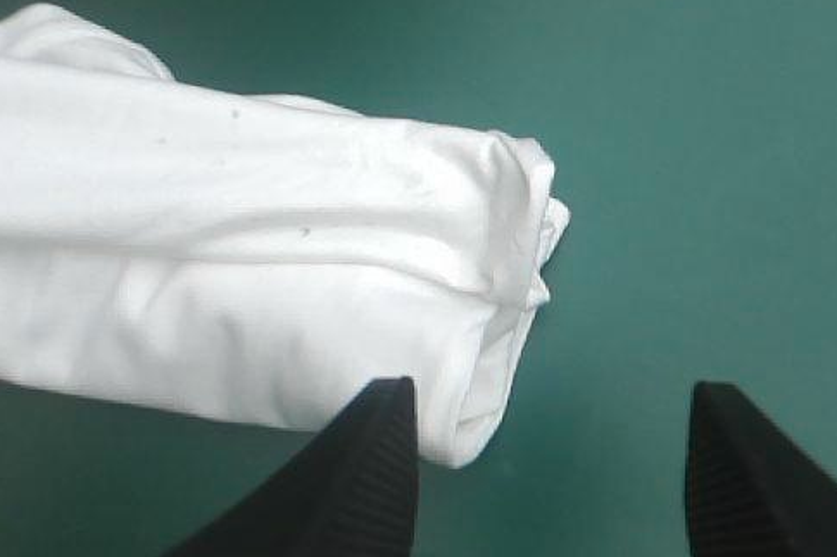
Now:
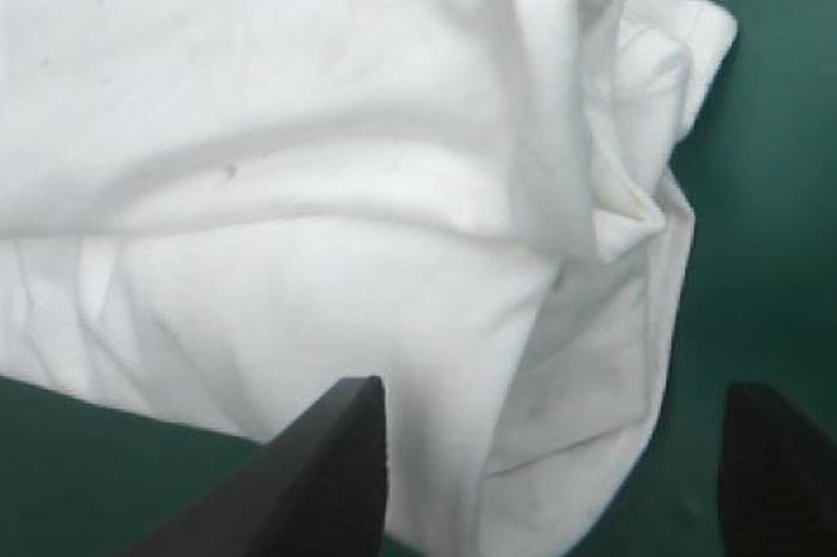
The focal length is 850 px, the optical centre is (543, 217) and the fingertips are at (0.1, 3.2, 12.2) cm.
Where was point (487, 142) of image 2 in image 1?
[471, 245]
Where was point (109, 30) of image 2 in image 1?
[239, 135]
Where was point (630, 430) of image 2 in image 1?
[490, 416]
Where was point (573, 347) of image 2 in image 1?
[476, 363]
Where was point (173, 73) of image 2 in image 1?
[298, 169]
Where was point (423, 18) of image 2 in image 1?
[464, 177]
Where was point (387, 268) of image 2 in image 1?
[404, 297]
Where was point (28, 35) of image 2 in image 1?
[149, 123]
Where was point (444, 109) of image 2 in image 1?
[457, 223]
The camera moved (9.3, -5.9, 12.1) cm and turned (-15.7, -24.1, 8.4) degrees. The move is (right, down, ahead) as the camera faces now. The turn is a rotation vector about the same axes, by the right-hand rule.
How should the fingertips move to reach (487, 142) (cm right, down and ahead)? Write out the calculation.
Match in image 1: (471, 245)
Lens distortion: small
With the camera's turn undone = (471, 245) rotated by (15.7, 24.1, -8.4) degrees = (831, -17)
Parallax in x = 831 - 487 = 344 px
Pixels from centre = 831 - 543 = 288 px
Depth = (focal length * move right - pixels from centre * move ahead) / parallax = (850 * 9.3 - 288 * 12.1) / 344 = (7905 - 3484.8) / 344 = 4420.2 / 344 = 12.8 cm
Right of the camera = (x - centre x) * depth / focal length = (487 - 543) * 12.8 / 850 = -0.8 cm
Down from the camera = (y - centre y) * depth / focal length = (142 - 217) * 12.8 / 850 = -1.1 cm
From the fingertips = (right, down, depth) - fingertips = (-0.8, -1.1, 12.8) - (0.1, 3.2, 12.2) = (-0.9, -4.3, 0.6) cm
Between the fingers? no
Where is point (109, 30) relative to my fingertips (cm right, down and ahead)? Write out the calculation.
Match in image 1: (239, 135)
Lens distortion: small
With the camera's turn undone = (239, 135) rotated by (15.7, 24.1, -8.4) degrees = (577, -82)
Parallax in x = 577 - 109 = 468 px
Pixels from centre = 577 - 543 = 34 px
Depth = (focal length * move right - pixels from centre * move ahead) / parallax = (850 * 9.3 - 34 * 12.1) / 468 = (7905 - 411.4) / 468 = 7493.6 / 468 = 16.0 cm
Right of the camera = (x - centre x) * depth / focal length = (109 - 543) * 16.0 / 850 = -8.2 cm
Down from the camera = (y - centre y) * depth / focal length = (30 - 217) * 16.0 / 850 = -3.5 cm
From the fingertips = (right, down, depth) - fingertips = (-8.2, -3.5, 16.0) - (0.1, 3.2, 12.2) = (-8.3, -6.7, 3.8) cm
Between the fingers? no
